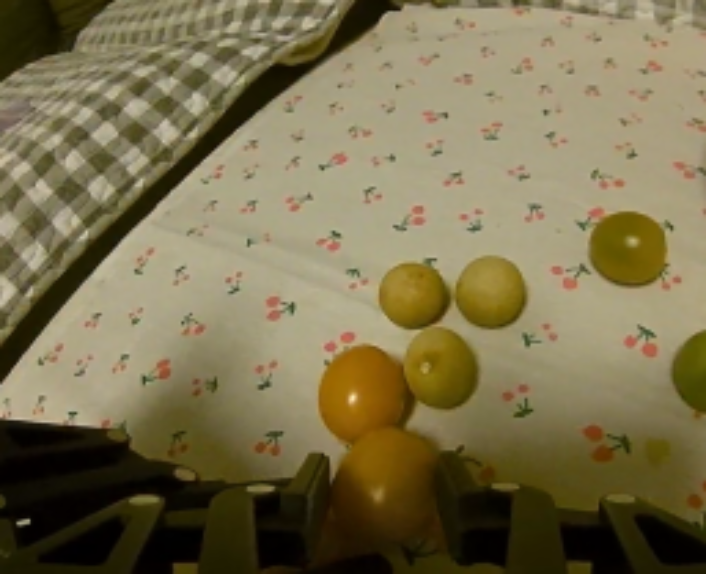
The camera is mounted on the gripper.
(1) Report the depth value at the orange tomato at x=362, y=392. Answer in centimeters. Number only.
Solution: 17.0
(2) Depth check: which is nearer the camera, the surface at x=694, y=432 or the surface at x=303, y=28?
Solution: surface at x=694, y=432
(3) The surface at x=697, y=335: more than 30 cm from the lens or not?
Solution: no
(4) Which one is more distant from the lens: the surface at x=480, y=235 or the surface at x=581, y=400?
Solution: surface at x=480, y=235
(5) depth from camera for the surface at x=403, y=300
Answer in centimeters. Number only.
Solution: 19.9
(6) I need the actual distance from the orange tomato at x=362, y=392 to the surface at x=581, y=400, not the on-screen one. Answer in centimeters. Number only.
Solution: 7.6
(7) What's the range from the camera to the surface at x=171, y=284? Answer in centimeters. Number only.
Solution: 27.4
